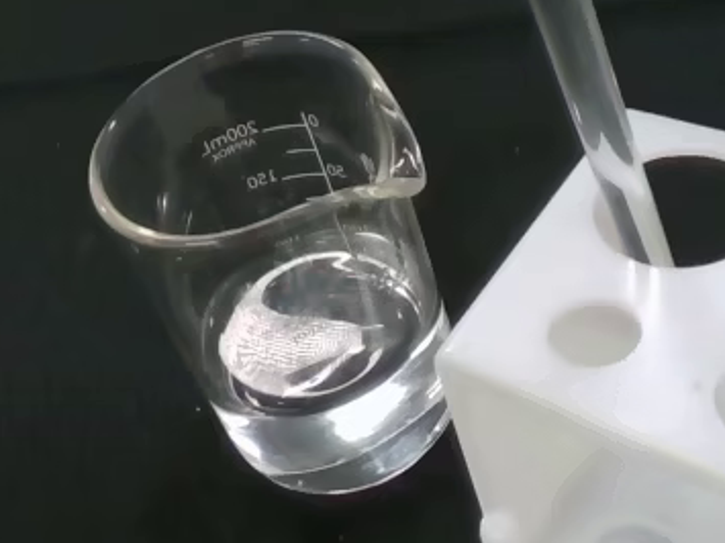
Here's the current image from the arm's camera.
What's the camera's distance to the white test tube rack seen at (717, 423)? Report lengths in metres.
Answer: ~0.206 m.
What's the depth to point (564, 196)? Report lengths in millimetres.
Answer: ~244 mm.
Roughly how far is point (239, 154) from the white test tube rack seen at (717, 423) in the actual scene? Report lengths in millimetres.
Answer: ~145 mm.
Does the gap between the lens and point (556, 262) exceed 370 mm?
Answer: No.
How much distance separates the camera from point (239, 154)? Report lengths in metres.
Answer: ~0.309 m.
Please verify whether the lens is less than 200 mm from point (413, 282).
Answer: No.
